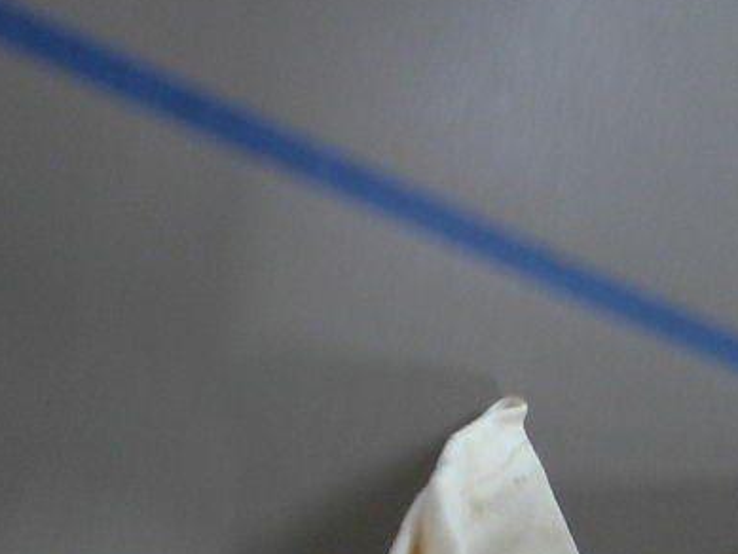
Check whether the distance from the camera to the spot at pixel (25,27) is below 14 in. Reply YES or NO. YES
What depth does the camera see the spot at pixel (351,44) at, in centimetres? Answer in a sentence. The range from the camera to the spot at pixel (351,44) is 23.2 cm.
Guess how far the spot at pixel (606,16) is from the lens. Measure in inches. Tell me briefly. The depth of the spot at pixel (606,16) is 10.3 in.
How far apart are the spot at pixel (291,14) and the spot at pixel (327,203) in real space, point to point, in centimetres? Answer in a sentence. The direct distance between the spot at pixel (291,14) and the spot at pixel (327,203) works out to 5.1 cm.
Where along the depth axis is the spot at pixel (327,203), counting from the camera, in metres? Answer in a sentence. The spot at pixel (327,203) has a depth from the camera of 0.222 m.
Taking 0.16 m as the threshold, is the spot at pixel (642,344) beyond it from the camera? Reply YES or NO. YES
